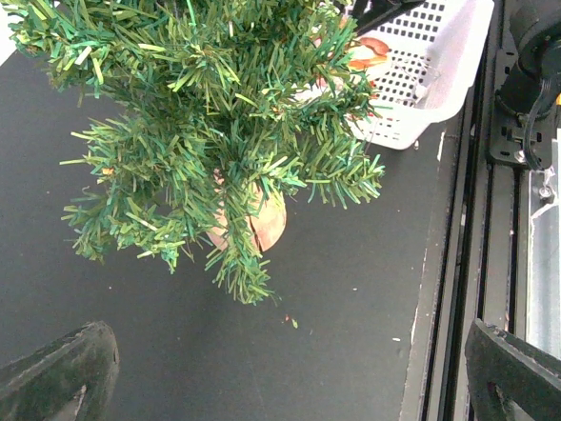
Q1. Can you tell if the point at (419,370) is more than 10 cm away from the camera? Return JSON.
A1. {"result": true}

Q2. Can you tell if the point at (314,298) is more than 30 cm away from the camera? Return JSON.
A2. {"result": true}

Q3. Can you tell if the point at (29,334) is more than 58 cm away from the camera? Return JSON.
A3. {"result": false}

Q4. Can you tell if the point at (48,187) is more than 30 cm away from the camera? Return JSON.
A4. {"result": true}

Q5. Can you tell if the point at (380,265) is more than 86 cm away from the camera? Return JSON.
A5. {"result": false}

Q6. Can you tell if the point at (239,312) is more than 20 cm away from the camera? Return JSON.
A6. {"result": true}

